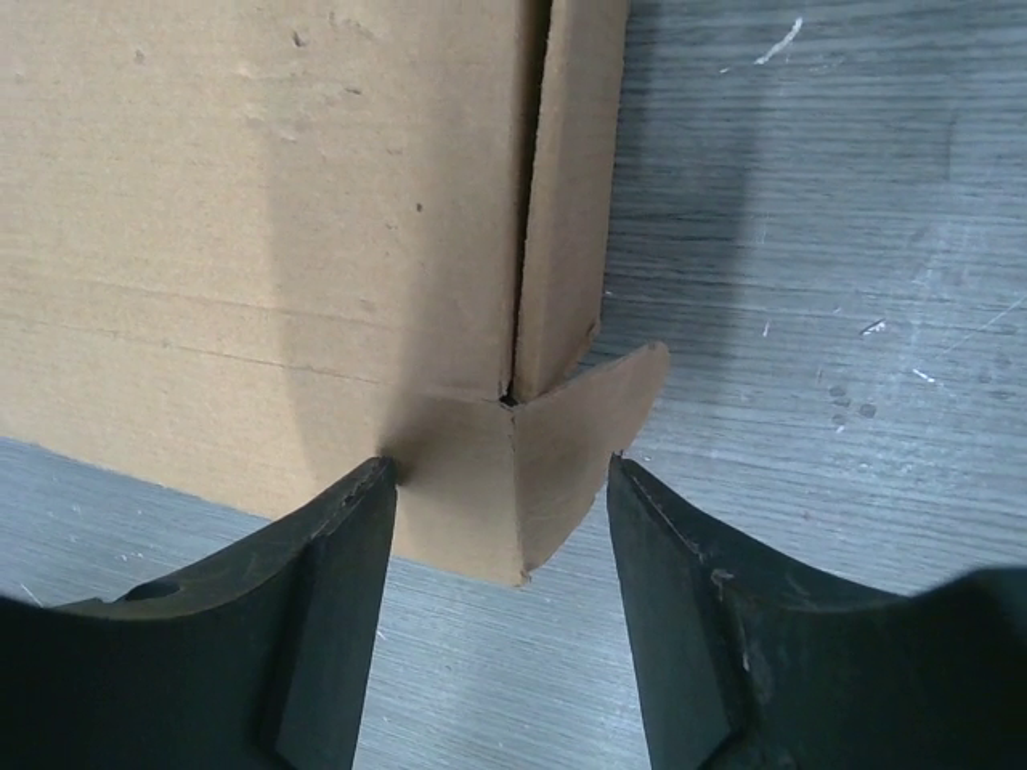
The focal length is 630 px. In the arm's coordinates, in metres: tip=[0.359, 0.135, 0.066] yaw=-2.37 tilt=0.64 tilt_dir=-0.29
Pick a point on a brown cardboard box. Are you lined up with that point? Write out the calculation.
Brown cardboard box: pixel (305, 228)
Where the gripper would land if lowered straight down: (495, 467)
Error right in the picture ~ -0.037 m
Error up in the picture ~ 0.055 m
Picture right, in the arm's axes = (cos(yaw), sin(yaw)) = (cos(-2.37), sin(-2.37)) = (-0.717, -0.697)
Picture up, in the arm's axes = (-sin(yaw), cos(yaw)) = (0.697, -0.717)
Move = error right * picture right + error up * picture up = -0.037 * (-0.717, -0.697) + 0.055 * (0.697, -0.717) = (0.065, -0.014) m
Goal = tip + move = (0.359, 0.135) + (0.065, -0.014) = (0.424, 0.121) m
Distance to move = sqrt(0.065**2 + (-0.014)**2) = 0.066 m
Lined up (within 0.02 m)? 0.066 >= 0.02, so no
